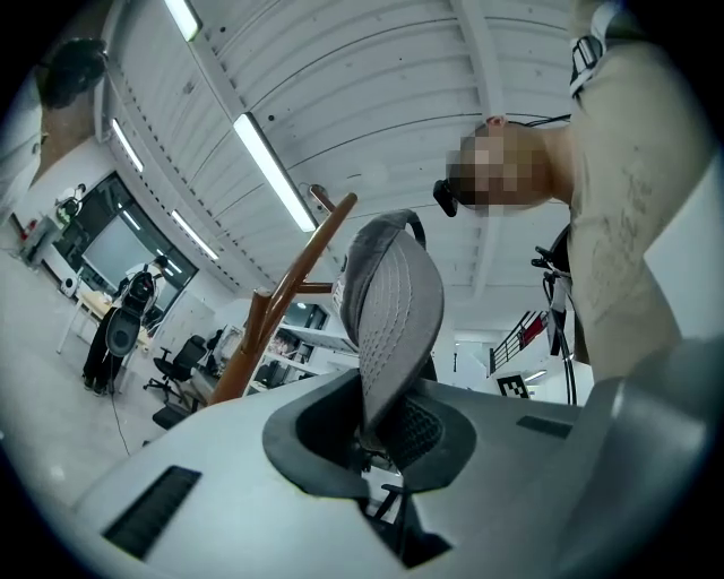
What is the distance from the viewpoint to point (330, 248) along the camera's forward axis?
7.420 ft

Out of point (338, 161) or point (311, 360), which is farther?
point (311, 360)

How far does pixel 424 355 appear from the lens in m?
0.080

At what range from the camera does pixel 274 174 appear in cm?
116.4

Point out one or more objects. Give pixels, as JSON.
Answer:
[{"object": "cap", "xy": [389, 300]}, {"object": "coat stand", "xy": [268, 322]}]

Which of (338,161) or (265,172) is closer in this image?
(265,172)

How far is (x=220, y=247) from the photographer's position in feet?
9.578

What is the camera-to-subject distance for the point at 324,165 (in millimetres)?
1379

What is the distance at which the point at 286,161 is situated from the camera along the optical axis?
4.542 feet

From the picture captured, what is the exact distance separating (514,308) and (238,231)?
4783mm

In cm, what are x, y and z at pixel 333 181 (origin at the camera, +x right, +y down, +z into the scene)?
(-27.1, -104.2, 149.6)

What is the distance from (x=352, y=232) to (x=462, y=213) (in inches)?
47.15

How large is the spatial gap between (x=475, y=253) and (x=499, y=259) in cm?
33.2

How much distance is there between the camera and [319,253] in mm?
298

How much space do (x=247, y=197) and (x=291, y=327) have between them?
1.831 meters

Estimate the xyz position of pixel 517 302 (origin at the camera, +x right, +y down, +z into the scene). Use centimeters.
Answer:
(248.6, 23.0, 214.9)

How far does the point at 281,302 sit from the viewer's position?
22.3 cm

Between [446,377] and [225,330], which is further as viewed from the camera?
[225,330]
